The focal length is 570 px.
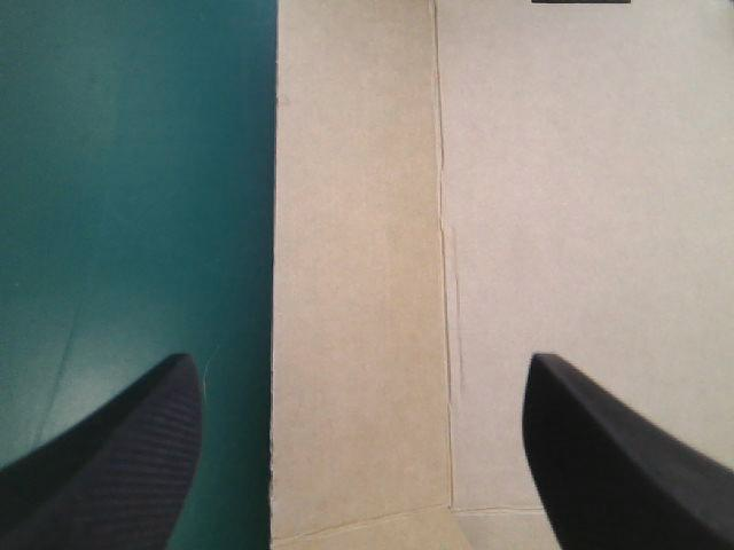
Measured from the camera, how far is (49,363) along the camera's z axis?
28.8 cm

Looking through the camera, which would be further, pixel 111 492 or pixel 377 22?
pixel 377 22

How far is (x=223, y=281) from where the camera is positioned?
0.990ft

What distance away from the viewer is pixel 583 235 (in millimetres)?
318

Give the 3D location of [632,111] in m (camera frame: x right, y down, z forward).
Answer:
(0.159, -0.080, 0.336)

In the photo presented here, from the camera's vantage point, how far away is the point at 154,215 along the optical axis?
308 millimetres

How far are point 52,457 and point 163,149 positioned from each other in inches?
10.30

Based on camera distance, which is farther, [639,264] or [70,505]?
[639,264]

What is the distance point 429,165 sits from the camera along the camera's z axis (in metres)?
0.322

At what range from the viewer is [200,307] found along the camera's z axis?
298 millimetres

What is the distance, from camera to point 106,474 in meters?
0.078

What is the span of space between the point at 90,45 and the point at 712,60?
368mm

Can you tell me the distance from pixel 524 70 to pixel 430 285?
5.63 inches

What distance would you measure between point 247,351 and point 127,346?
6.0cm

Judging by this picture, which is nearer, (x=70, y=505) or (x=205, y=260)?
(x=70, y=505)

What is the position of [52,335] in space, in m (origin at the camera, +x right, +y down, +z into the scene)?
(-0.158, 0.045, 0.291)

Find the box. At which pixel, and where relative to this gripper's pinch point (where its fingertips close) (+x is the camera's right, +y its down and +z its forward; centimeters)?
[574,205], offset (11.8, -5.5, 20.2)

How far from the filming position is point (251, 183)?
315 millimetres

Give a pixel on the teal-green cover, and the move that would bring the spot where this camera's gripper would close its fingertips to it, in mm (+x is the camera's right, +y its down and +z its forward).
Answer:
(127, 173), offset (-130, -72, 192)
